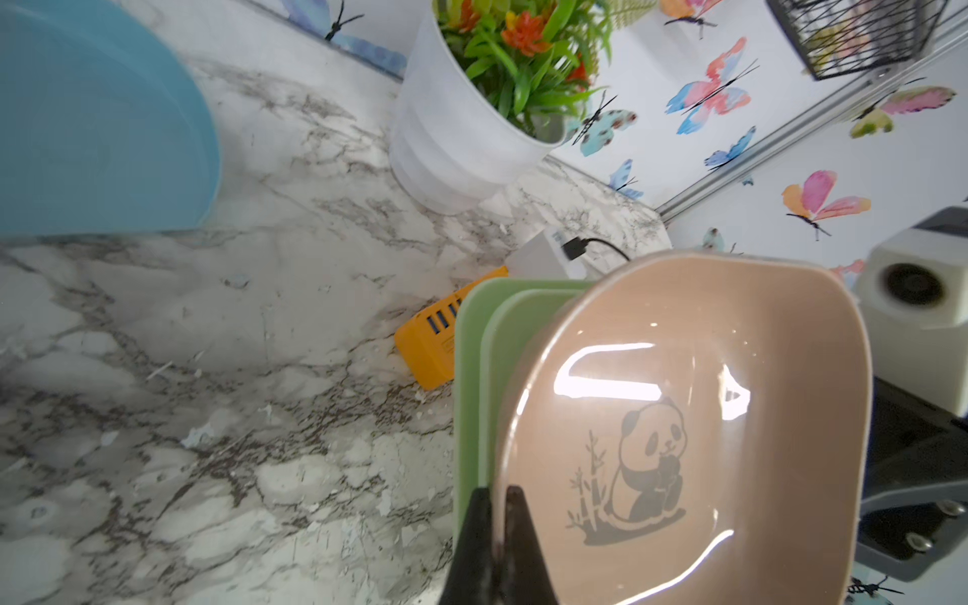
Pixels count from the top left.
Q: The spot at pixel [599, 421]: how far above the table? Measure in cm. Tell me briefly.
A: Relative to the table, the height of the spot at pixel [599, 421] is 14.4 cm.
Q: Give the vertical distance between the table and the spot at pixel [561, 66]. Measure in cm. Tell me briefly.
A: The spot at pixel [561, 66] is 15.2 cm above the table.
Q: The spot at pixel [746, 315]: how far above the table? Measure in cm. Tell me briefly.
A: Measured up from the table, the spot at pixel [746, 315] is at 19.0 cm.
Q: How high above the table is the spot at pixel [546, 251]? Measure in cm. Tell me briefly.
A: Measured up from the table, the spot at pixel [546, 251] is at 7.3 cm.
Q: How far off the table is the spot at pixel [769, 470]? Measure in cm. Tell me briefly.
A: The spot at pixel [769, 470] is 17.3 cm above the table.
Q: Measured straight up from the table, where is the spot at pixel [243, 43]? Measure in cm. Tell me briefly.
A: The spot at pixel [243, 43] is 0.0 cm above the table.
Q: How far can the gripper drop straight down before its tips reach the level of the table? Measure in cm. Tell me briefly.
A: To bring its tips level with the table, the hand must descend 13.6 cm.
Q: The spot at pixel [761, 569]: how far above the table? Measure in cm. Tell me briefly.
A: Relative to the table, the height of the spot at pixel [761, 569] is 16.0 cm.
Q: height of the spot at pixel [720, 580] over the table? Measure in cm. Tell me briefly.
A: The spot at pixel [720, 580] is 14.4 cm above the table.
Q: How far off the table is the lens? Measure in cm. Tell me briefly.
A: The camera is 22.1 cm above the table.
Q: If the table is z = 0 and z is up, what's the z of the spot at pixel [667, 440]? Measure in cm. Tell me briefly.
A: Measured up from the table, the spot at pixel [667, 440] is at 15.0 cm.
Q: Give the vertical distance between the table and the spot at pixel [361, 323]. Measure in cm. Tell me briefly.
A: The spot at pixel [361, 323] is 0.0 cm above the table.
